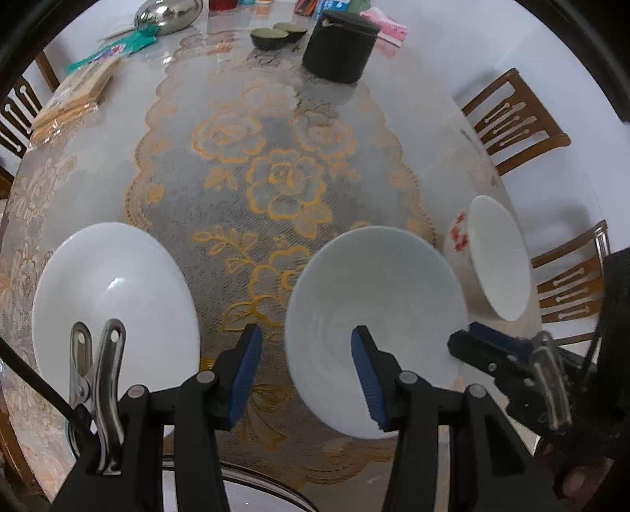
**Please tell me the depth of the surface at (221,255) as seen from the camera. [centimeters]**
Somewhere near 17.7 centimeters.

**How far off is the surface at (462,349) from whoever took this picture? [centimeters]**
The surface at (462,349) sits about 12.6 centimeters away.

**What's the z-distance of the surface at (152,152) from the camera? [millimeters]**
That's 183 millimeters.

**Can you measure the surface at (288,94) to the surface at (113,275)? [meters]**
Straight line: 0.269 meters.

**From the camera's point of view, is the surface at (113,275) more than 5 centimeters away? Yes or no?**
yes

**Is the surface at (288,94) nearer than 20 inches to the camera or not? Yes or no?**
yes

